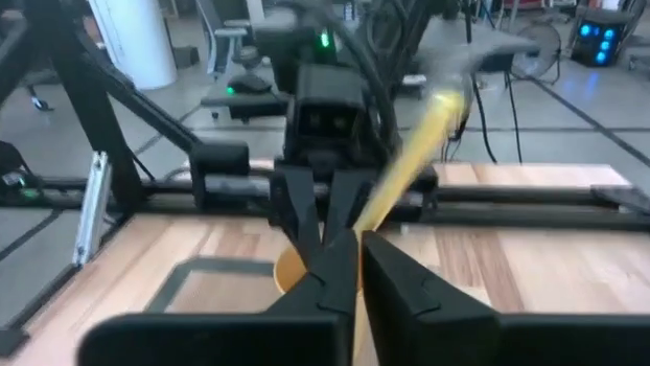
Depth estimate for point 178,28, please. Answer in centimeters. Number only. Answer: 475.2
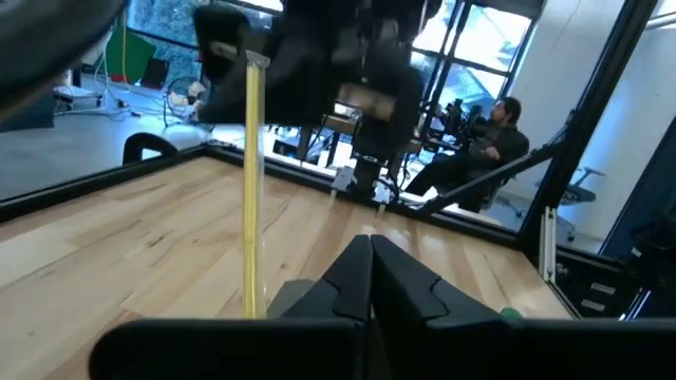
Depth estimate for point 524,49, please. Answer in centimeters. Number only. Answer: 368.2
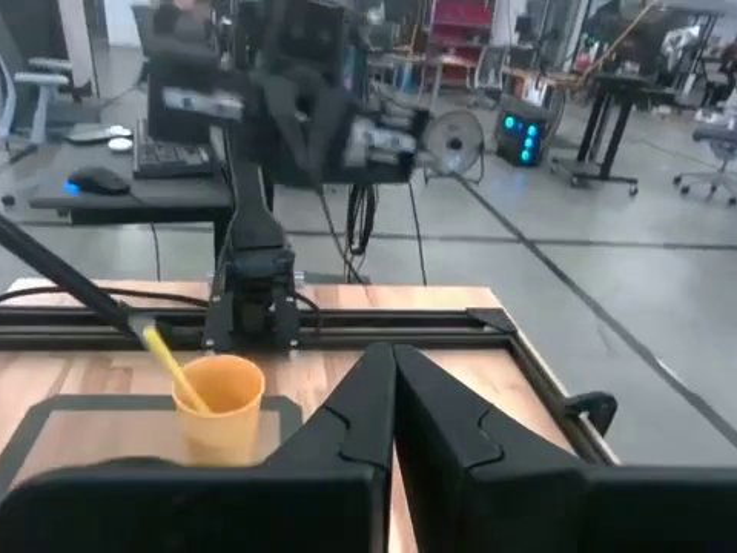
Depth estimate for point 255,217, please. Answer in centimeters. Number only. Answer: 60.2
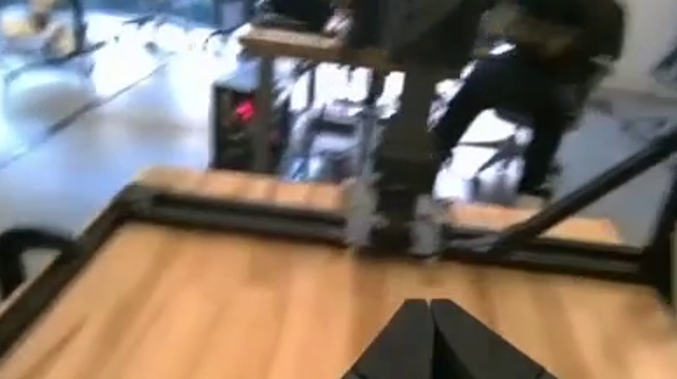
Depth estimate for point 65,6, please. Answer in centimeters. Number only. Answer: 436.8
